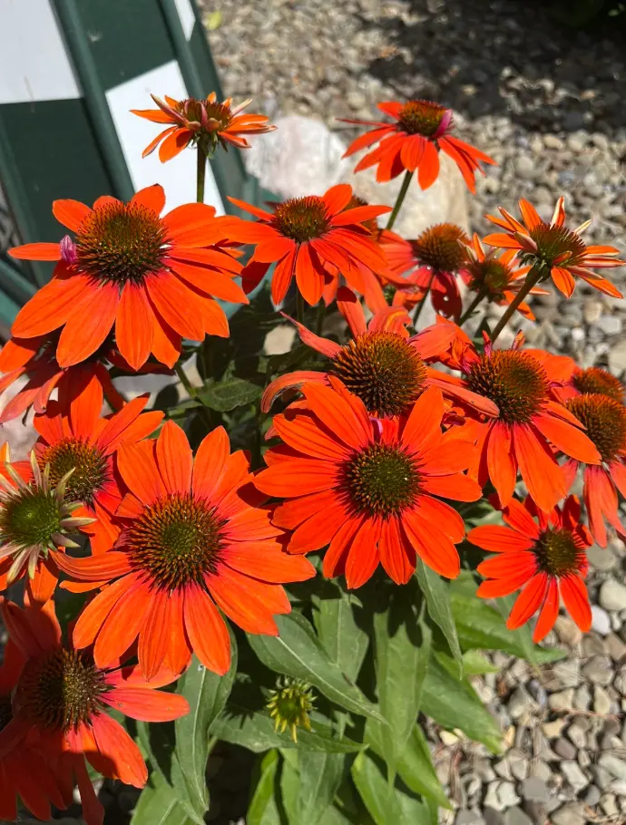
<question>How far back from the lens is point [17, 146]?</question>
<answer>I'd say 46.3 cm.</answer>
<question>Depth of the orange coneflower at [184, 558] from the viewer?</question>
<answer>25.6 cm from the camera.</answer>
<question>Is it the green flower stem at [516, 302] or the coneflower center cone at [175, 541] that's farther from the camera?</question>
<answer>The green flower stem sits farther back.</answer>
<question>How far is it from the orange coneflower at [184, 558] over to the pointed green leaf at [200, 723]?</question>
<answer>About 7.1 cm.</answer>
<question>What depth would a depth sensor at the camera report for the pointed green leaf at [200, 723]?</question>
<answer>Roughly 28.5 cm from the viewpoint.</answer>
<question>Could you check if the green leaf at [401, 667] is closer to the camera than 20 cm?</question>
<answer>no</answer>
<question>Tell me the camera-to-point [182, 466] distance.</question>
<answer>The depth is 27.4 cm.</answer>
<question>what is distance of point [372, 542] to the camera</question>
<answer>It's about 25.8 cm away.</answer>
